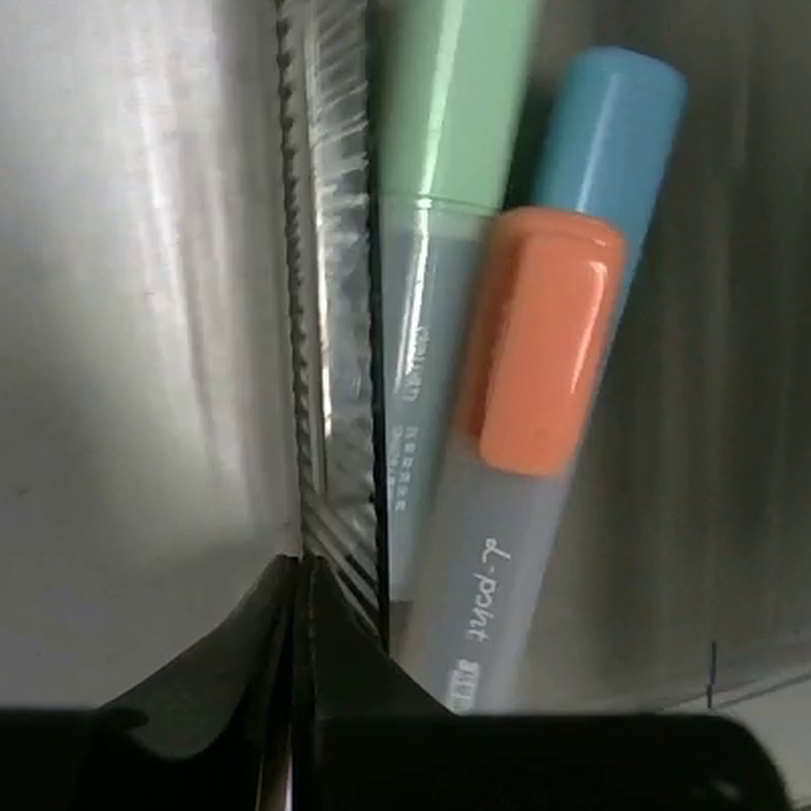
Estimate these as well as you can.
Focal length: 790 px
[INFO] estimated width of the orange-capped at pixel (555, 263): 2 cm
